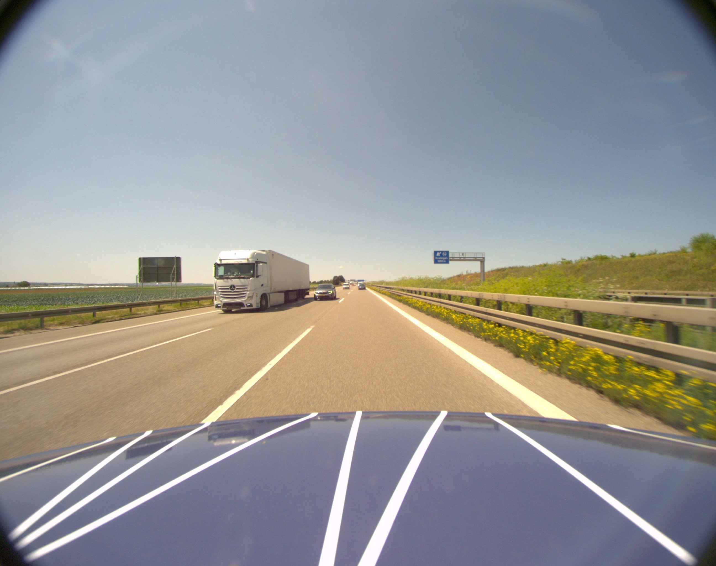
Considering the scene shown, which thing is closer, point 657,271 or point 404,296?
point 404,296

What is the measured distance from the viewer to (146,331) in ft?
33.4

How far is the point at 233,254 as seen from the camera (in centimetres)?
1503

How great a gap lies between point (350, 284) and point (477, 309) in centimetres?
6571

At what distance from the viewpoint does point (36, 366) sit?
5.72 metres

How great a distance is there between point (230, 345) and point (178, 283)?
53.2 feet

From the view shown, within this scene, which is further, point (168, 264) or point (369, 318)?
point (168, 264)

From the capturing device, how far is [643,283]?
2573 centimetres

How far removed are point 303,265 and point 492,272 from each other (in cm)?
6243

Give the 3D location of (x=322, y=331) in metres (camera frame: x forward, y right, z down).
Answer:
(8.94, -1.31, 1.62)

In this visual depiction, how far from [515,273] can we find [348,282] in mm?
41715

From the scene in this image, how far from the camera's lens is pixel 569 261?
4370 centimetres

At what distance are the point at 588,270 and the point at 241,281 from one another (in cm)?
4396

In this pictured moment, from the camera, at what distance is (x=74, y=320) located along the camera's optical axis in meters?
11.7

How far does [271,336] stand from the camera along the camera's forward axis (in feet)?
27.3

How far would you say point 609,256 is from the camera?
36.9 meters

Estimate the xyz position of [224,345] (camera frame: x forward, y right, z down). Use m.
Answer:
(7.17, -3.85, 1.70)

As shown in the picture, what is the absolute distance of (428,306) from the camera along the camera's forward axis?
40.5 ft

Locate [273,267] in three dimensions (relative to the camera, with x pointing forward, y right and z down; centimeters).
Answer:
(1766, -603, -125)

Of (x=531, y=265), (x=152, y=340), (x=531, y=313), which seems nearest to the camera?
(x=531, y=313)

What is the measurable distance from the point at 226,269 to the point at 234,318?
4119 mm

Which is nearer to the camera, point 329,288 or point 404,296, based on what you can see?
point 404,296

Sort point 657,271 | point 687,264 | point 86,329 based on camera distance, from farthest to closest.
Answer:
point 657,271
point 687,264
point 86,329
